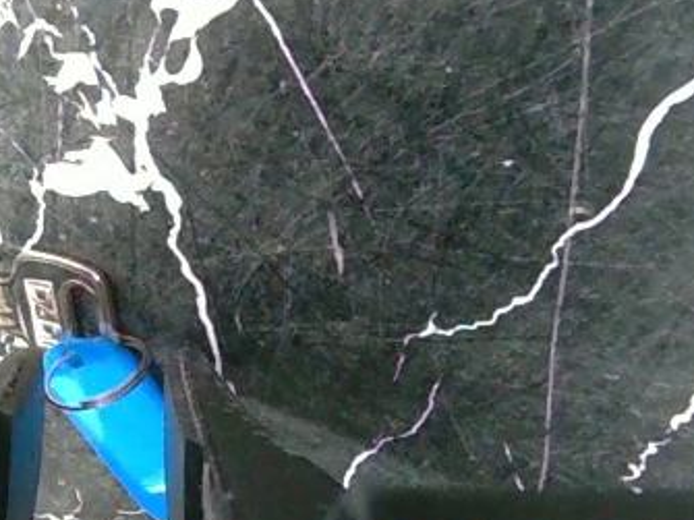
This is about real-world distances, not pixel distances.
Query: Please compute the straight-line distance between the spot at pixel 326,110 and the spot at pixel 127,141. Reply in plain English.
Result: They're about 0.032 m apart.
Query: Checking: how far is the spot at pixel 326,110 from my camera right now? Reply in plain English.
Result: Roughly 0.120 m from the viewpoint.
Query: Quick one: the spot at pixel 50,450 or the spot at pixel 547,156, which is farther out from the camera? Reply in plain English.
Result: The spot at pixel 50,450, it's more distant.
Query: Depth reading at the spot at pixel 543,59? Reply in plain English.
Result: The camera is 0.109 m from the spot at pixel 543,59.
